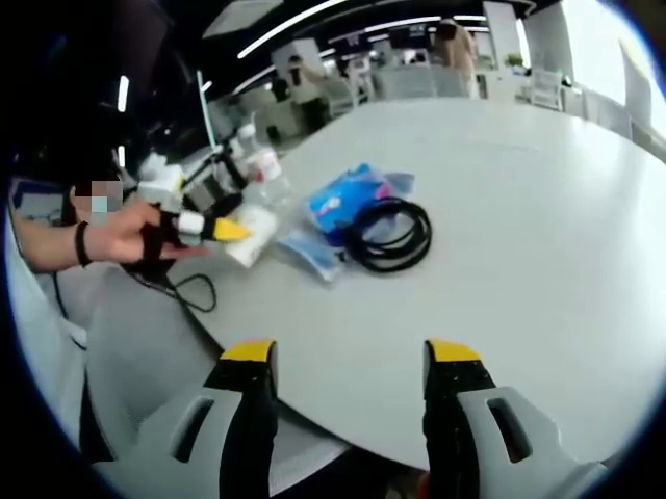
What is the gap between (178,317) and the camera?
30.2 cm

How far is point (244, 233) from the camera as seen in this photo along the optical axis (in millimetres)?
272

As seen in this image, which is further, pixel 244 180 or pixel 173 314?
pixel 244 180

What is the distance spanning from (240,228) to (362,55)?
3820 mm

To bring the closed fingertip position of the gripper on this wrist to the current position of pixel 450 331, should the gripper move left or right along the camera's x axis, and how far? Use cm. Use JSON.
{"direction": "right", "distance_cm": 8.8}

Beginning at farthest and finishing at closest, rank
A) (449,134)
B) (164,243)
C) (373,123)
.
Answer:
(373,123), (449,134), (164,243)

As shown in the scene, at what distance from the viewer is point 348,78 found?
7.979ft

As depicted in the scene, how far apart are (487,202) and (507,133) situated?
341 mm

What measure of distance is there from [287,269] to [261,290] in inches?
1.85

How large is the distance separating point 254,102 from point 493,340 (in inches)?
188.73

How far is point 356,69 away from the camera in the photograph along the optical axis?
8.849 ft

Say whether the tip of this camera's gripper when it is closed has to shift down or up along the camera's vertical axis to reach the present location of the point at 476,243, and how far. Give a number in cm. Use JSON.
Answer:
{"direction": "up", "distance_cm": 5.6}

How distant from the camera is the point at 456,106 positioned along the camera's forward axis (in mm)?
637

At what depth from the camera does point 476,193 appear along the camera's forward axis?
11.39 inches

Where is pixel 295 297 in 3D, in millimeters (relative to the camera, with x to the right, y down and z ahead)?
(-58, 65, 259)

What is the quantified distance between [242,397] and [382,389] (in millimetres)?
140

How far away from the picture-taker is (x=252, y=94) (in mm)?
3374

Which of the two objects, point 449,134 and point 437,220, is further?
point 449,134

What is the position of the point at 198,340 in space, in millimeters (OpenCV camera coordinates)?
(-219, 146, 259)

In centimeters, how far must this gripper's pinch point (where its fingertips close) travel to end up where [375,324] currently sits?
8.4

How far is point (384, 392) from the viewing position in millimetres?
155

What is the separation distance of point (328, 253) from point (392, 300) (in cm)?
10.7

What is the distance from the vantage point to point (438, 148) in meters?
0.424

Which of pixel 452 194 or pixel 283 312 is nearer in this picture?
pixel 283 312

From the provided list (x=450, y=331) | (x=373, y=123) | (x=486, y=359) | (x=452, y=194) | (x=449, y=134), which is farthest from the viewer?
(x=373, y=123)

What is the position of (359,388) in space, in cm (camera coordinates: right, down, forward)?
(1.5, 12.7, 16.4)

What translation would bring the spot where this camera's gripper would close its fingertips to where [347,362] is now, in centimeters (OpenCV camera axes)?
(-0.7, 5.5, 5.8)
